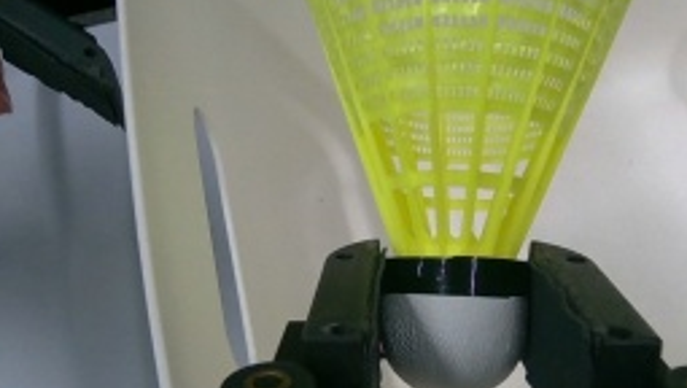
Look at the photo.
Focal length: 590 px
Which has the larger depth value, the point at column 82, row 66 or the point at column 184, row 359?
Given the point at column 82, row 66 and the point at column 184, row 359, the farther one from the lens is the point at column 82, row 66.
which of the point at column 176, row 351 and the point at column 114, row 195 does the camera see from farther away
Depth comparison of the point at column 176, row 351 and the point at column 114, row 195: the farther is the point at column 114, row 195.
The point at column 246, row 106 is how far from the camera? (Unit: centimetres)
The picture puts the point at column 246, row 106 at a depth of 21.9 cm.
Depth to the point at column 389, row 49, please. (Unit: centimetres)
Looking through the camera, the point at column 389, row 49 is about 8.8 cm away.
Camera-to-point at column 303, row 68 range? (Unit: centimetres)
The distance between the lens and the point at column 303, row 68 is 24.1 cm.
